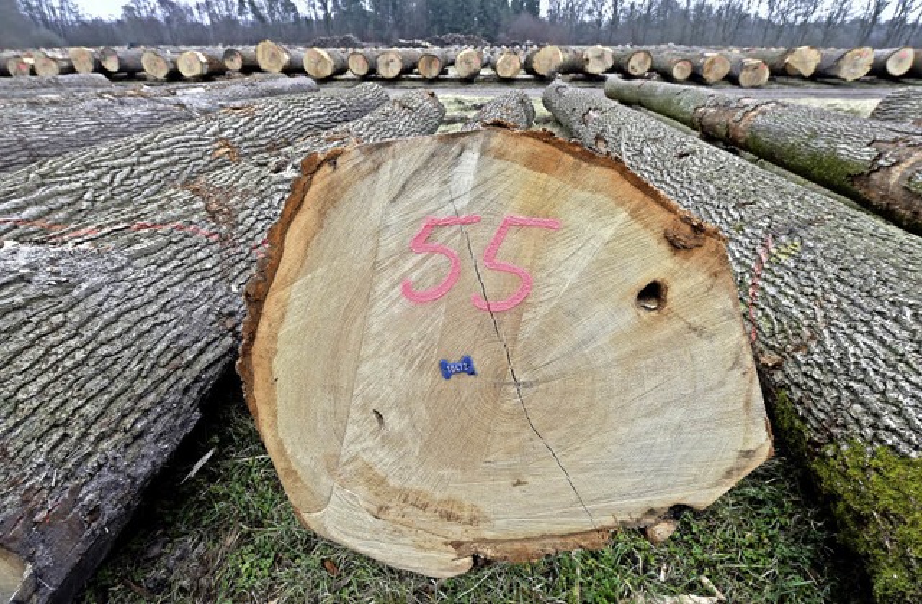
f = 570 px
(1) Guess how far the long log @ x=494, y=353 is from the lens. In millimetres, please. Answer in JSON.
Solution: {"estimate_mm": 581}
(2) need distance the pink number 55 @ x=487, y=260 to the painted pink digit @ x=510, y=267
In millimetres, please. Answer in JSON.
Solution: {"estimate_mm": 24}
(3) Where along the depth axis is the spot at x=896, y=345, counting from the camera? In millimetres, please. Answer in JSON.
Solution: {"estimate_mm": 752}
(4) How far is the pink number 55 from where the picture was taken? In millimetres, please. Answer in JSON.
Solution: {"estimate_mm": 569}
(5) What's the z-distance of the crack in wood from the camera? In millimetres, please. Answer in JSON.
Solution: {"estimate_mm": 585}
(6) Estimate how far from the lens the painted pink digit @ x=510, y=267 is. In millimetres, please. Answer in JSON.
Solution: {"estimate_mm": 568}
